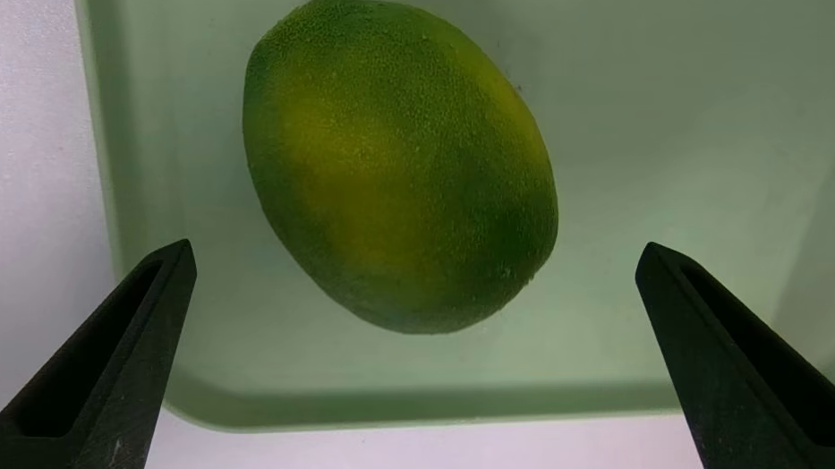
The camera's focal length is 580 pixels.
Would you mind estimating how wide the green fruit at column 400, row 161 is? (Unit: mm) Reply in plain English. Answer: To fit around the green fruit at column 400, row 161, the fingers should spread 79 millimeters.
